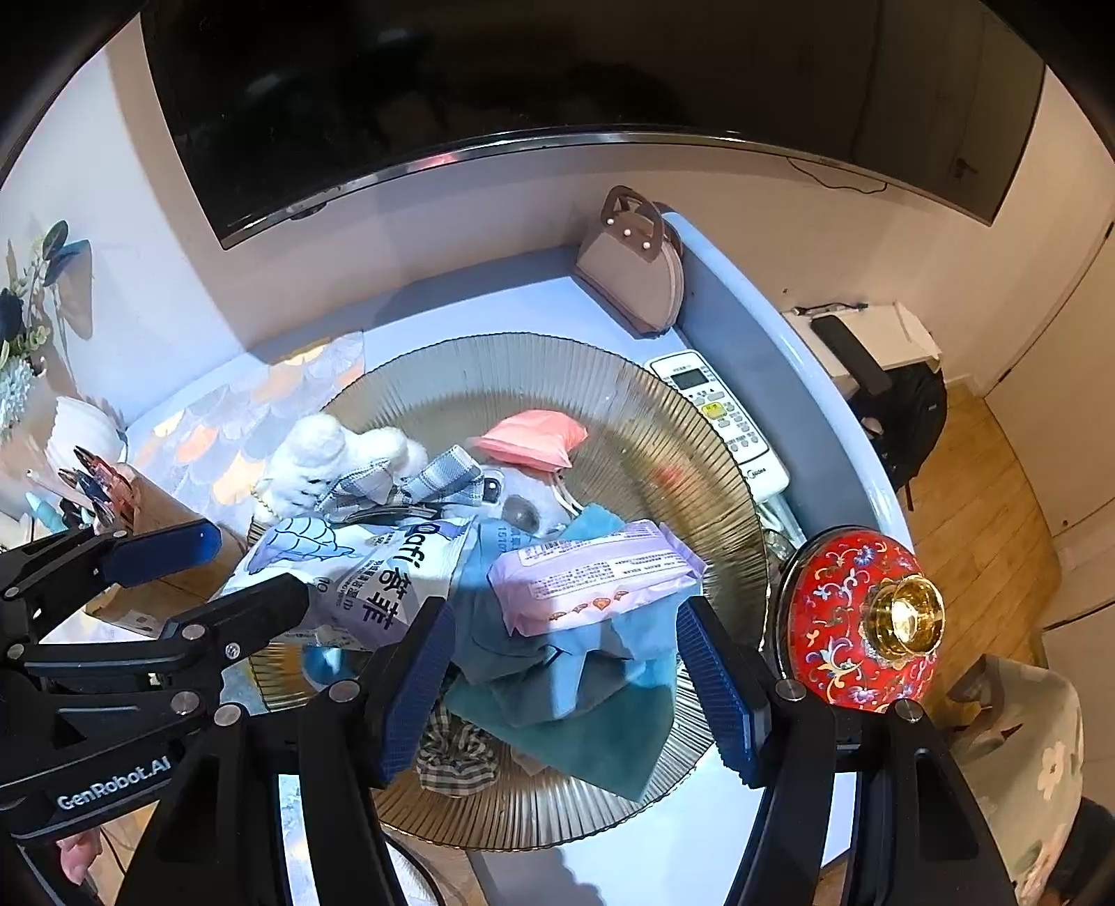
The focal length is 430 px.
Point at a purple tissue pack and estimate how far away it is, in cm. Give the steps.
Pixel: (593, 576)
Endpoints: (587, 541), (606, 619)
Size in the image = √((606 − 587)² + (619 − 541)²) = 80 px
True size ≈ 3.3 cm
Distance from the camera = focal length × true size / size in the image = 430 × 3.3 / 80 = 17.7 cm
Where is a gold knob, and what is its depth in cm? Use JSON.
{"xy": [909, 617], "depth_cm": 13.6}
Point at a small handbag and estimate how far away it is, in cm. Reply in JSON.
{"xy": [638, 272], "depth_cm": 30.5}
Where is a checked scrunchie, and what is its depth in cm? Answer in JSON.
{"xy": [457, 757], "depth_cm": 17.8}
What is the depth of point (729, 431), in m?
0.279
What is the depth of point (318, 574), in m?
0.148
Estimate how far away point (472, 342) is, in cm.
24.4
